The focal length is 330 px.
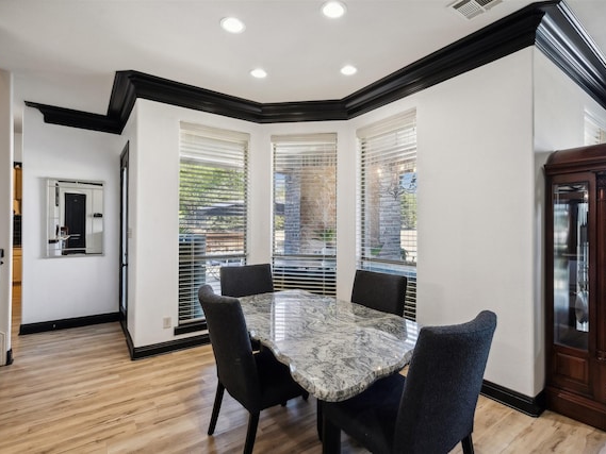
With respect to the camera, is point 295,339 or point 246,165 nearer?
point 295,339

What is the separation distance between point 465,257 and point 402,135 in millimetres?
1413

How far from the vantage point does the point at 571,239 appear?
244 cm

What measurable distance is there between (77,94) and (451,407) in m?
4.56

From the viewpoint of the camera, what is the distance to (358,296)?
106 inches

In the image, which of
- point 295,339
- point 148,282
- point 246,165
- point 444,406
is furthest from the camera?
point 246,165

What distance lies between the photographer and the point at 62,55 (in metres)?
2.93

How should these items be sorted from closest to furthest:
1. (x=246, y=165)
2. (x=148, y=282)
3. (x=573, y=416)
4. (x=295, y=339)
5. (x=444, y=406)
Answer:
(x=444, y=406) < (x=295, y=339) < (x=573, y=416) < (x=148, y=282) < (x=246, y=165)

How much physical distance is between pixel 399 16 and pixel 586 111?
2.19 metres

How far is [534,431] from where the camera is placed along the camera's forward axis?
2.11m

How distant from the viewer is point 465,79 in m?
2.67

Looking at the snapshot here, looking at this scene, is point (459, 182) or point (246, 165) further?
point (246, 165)

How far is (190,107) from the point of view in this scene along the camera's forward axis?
11.9ft

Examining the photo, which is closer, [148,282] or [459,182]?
[459,182]

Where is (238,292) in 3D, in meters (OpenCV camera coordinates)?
(-0.58, 0.59, 2.95)

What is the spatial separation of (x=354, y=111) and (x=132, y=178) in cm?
257

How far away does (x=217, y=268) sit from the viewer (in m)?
3.87

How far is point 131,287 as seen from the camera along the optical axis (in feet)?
11.6

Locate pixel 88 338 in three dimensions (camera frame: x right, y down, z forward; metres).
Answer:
(-2.53, 1.33, 3.95)

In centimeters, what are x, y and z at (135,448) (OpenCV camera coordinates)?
(-102, 135, 203)

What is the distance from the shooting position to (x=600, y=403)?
2123 mm

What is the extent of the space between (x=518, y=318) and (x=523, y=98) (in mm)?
1604

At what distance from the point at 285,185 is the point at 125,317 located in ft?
8.53
